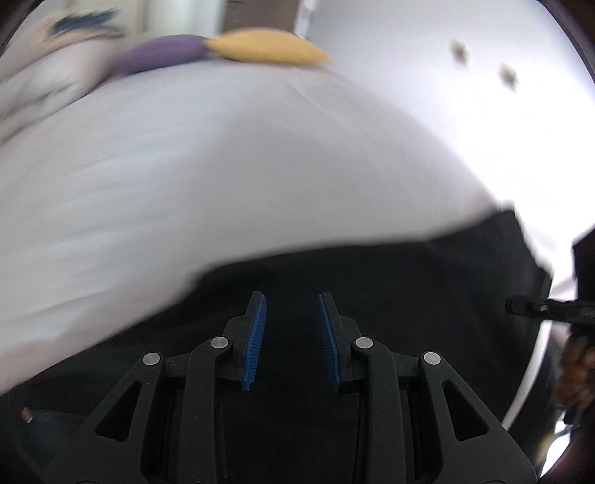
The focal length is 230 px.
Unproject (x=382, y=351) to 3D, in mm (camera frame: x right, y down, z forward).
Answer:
(32, 39, 70)

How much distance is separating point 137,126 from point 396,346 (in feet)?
1.77

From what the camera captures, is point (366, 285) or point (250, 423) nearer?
point (250, 423)

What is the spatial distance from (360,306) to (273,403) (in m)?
0.11

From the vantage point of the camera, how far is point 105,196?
0.24m

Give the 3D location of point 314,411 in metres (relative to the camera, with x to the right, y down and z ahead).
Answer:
(0.016, 0.123, 0.134)

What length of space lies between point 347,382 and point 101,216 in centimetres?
31.5

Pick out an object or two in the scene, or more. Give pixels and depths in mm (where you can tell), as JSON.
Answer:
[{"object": "white wall", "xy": [446, 56]}, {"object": "yellow pillow", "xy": [268, 47], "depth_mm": 600}, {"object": "purple pillow", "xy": [164, 54]}, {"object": "white patterned pillow", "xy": [48, 67]}, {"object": "white bed sheet", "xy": [223, 168]}]

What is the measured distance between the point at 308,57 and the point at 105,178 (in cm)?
79.4

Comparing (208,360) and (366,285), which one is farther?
(366,285)

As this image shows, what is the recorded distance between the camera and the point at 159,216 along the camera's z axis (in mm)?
234

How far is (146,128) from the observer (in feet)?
1.10

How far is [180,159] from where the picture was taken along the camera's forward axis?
0.961 ft

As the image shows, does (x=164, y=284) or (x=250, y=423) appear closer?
(x=250, y=423)

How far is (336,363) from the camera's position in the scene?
2.81 inches

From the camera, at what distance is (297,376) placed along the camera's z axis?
0.15 meters

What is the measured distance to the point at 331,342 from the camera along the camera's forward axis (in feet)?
0.27

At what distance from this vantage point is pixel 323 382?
149 mm
